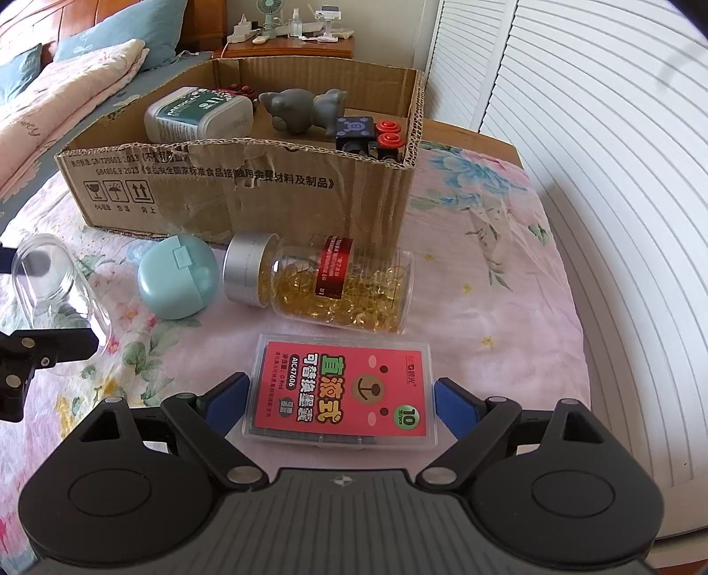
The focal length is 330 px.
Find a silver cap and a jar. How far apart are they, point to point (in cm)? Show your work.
Silver cap: pixel (247, 248), depth ≈ 15.6 cm
Jar: pixel (330, 282), depth ≈ 14.8 cm
Difference across the image ≈ 4.5 cm
Depth difference = 15.6 - 14.8 = 0.8 cm
Distance = √(difference across the image² + depth difference²) = √(4.5² + 0.8²) = 4.6 cm
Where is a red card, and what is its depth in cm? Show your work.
Location: (313, 388)
Edges: (259, 385), (424, 395)
Span in pixels = √((424 - 259)² + (395 - 385)²) = 165 px
Actual span ≈ 7.7 cm
Depth = focal length × actual span / span in pixels = 330 × 7.7 / 165 = 15.4 cm
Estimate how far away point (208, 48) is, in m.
0.89
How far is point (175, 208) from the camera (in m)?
0.18
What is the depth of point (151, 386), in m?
0.15
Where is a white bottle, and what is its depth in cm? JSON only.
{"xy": [296, 24], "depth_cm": 89.4}
